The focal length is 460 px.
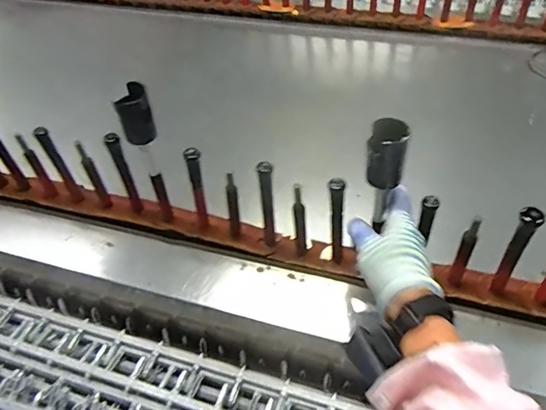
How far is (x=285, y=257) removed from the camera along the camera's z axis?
2.141 feet

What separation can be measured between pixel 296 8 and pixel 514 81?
0.499 metres

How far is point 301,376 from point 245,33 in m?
0.795

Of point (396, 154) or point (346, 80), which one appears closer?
point (396, 154)

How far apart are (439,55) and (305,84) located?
1.033 ft

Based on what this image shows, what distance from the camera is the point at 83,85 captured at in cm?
140.0

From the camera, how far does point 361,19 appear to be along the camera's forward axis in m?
1.046

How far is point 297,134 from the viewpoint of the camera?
1.189 metres

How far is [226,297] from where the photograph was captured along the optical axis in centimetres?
64.0

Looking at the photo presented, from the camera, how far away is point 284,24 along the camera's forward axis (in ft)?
3.592

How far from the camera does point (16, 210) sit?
0.767m

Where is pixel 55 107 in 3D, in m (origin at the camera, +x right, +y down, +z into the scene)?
(-0.676, -0.303, 1.447)

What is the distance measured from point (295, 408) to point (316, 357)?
7.8cm

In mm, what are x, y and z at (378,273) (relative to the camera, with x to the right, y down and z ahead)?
(102, 66, 446)

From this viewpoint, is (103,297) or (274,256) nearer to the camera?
(274,256)

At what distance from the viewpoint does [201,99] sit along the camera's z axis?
1.146 metres

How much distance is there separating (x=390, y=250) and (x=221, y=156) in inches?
31.90

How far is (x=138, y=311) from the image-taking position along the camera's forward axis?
0.769 metres

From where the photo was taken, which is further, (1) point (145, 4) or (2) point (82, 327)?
(1) point (145, 4)

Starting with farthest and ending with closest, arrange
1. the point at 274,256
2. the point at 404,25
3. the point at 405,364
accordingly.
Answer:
1. the point at 404,25
2. the point at 274,256
3. the point at 405,364

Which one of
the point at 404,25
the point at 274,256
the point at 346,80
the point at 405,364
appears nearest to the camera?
the point at 405,364

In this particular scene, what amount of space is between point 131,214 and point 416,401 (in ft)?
1.660

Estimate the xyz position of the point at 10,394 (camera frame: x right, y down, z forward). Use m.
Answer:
(-0.396, 0.286, 0.702)
